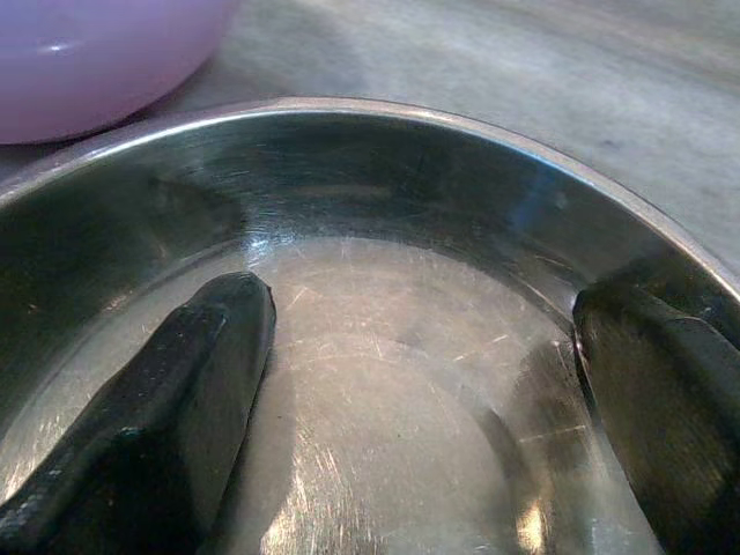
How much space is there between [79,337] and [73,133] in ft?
0.18

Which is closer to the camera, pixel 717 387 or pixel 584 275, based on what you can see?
pixel 717 387

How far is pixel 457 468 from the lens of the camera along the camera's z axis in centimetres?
9.0

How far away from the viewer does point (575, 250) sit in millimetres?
103

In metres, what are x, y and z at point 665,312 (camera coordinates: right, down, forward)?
(0.049, 0.007, 0.079)

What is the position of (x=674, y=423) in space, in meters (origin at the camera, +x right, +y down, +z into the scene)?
(0.042, 0.022, 0.066)

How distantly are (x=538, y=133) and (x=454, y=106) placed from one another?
26 mm

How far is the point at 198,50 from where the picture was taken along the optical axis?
144 millimetres

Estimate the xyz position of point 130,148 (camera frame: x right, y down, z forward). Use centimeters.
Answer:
(-4.7, -2.3, 9.0)

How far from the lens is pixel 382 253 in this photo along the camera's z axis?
0.12 m

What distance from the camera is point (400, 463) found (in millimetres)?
90

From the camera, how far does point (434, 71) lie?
154 millimetres

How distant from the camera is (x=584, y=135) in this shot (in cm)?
14.3

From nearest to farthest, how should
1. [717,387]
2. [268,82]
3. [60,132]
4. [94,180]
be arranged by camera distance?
1. [717,387]
2. [94,180]
3. [60,132]
4. [268,82]

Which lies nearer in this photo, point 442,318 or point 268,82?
point 442,318

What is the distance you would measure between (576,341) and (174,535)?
83 millimetres

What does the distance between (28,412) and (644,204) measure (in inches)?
5.01

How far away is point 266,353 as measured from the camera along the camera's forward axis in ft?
0.33

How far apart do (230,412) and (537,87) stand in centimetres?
13.8

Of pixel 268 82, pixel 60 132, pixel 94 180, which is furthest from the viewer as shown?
pixel 268 82

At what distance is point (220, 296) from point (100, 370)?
3.0 centimetres

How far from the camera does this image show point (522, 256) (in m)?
0.11

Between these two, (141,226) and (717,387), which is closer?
(717,387)
